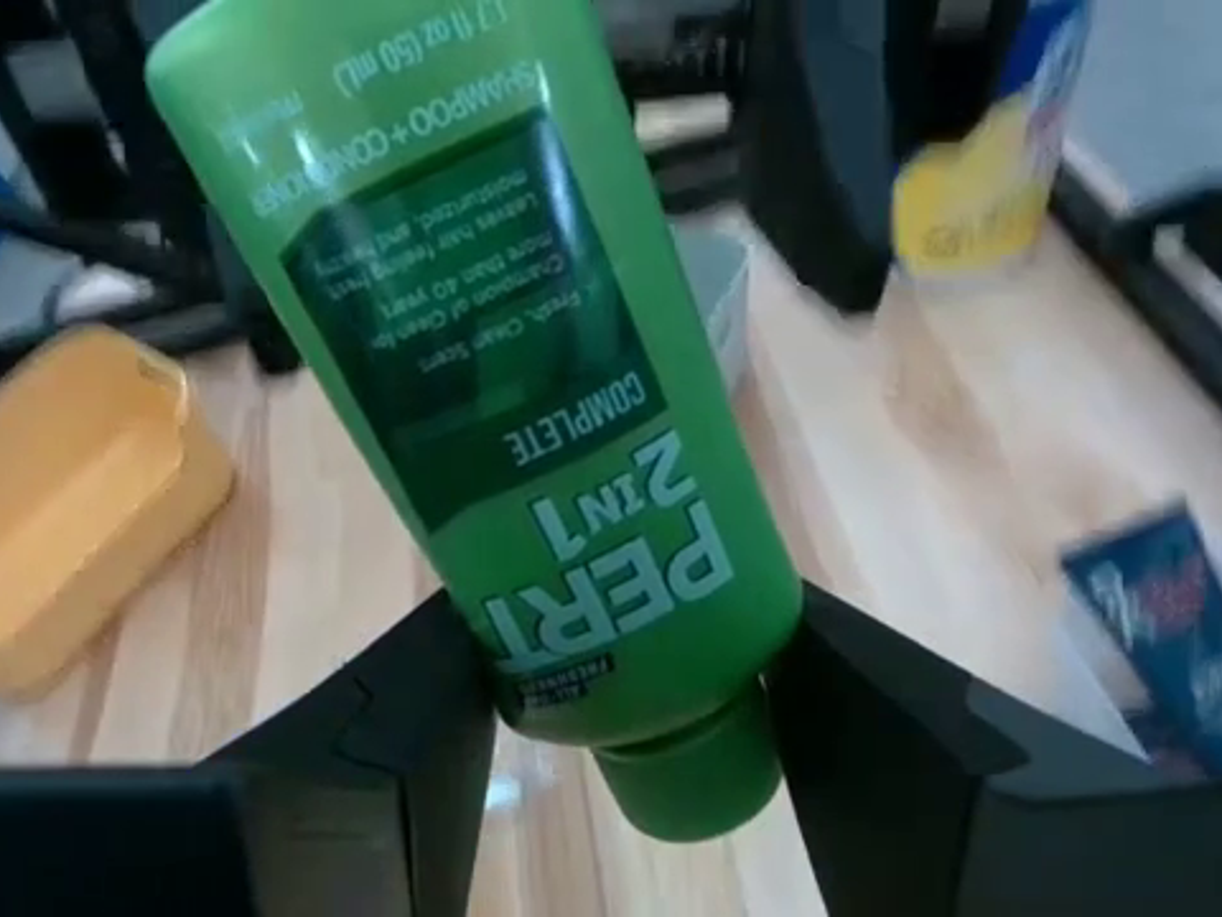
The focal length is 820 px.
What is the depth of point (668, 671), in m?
0.08
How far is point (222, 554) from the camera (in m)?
0.49
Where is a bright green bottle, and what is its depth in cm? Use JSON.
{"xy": [505, 383], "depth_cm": 7.3}
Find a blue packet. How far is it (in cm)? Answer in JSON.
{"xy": [1164, 612], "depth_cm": 27.3}
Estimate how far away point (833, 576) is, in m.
0.39
